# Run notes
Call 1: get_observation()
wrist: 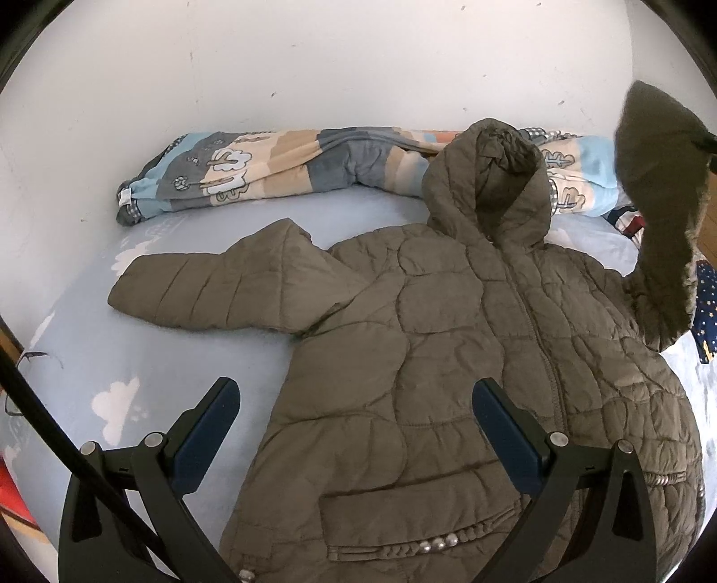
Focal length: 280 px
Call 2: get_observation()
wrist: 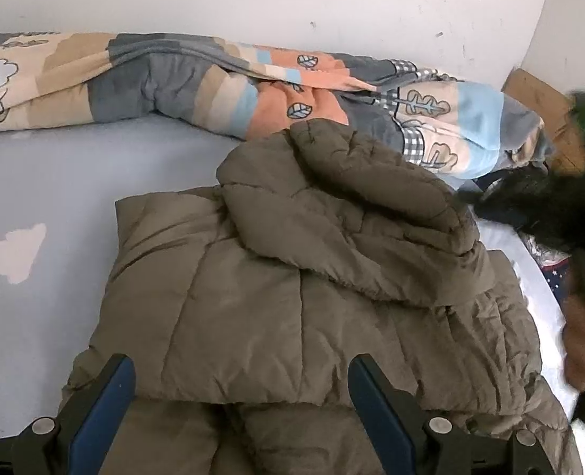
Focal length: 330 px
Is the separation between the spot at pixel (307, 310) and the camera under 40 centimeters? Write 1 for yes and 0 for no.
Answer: 1
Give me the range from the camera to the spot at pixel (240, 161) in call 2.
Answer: About 29.2 centimeters.
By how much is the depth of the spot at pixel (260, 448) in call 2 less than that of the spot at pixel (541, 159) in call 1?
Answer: 24.2 centimeters.
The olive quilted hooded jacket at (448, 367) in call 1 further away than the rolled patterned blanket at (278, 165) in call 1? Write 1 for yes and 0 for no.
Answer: 0
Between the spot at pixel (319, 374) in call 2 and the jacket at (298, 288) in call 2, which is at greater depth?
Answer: The jacket at (298, 288) in call 2.
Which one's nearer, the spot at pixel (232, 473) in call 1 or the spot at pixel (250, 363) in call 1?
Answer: The spot at pixel (232, 473) in call 1.
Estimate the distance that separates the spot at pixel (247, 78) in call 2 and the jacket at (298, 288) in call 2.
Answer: About 42.7 centimeters.
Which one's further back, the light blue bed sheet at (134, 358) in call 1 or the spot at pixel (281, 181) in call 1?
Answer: The spot at pixel (281, 181) in call 1.
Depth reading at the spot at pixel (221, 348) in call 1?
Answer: About 29.4 centimeters.
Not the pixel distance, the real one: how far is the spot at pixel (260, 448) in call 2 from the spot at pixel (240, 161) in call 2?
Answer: About 23.5 centimeters.
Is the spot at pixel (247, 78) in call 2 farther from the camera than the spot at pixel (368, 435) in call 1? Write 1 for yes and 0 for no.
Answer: 1
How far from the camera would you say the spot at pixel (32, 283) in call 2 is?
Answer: About 22.4 centimeters.
